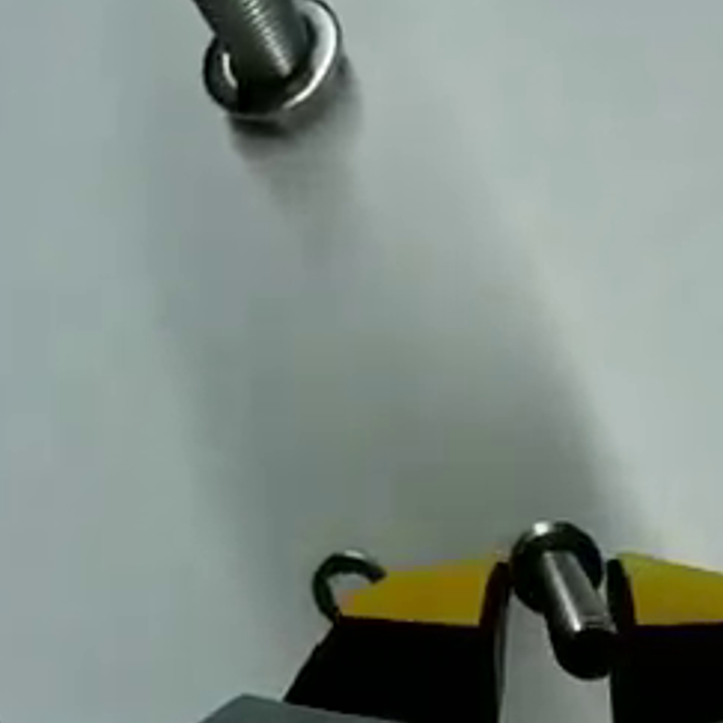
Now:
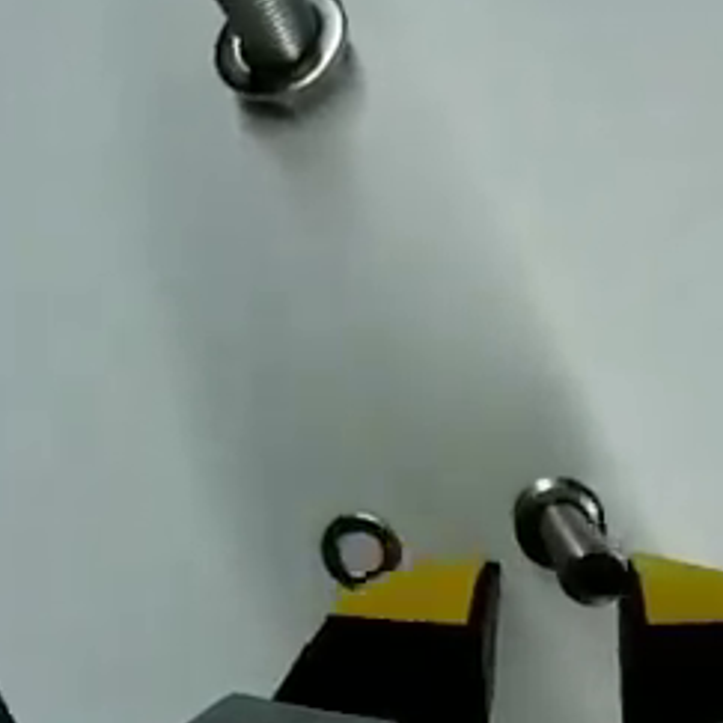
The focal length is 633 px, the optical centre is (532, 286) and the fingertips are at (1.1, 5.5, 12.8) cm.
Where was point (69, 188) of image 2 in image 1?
[59, 203]
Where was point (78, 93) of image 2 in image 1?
[69, 103]
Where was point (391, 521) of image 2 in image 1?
[381, 556]
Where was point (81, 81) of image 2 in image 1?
[72, 91]
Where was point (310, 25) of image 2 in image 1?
[302, 38]
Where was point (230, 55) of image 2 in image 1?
[219, 70]
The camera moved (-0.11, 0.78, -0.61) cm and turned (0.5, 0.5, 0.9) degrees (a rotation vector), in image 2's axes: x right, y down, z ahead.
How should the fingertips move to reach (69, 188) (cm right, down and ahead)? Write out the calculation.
In image 1: (59, 203)
Lens distortion: too large to triangulate
Depth ≈ 14.5 cm
Right of the camera ≈ -13.4 cm
Down from the camera ≈ -2.8 cm
Offset = (right, down, depth) − fingertips = (-13.4, -2.8, 14.5) − (1.1, 5.5, 12.8) = (-14.5, -8.3, 1.7) cm
Between the fingers? no
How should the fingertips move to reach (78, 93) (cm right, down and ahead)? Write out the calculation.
In image 1: (69, 103)
Lens distortion: too large to triangulate
Depth ≈ 15.2 cm
Right of the camera ≈ -14.1 cm
Down from the camera ≈ -6.0 cm
Offset = (right, down, depth) − fingertips = (-14.1, -6.0, 15.2) − (1.1, 5.5, 12.8) = (-15.2, -11.5, 2.4) cm
Between the fingers? no
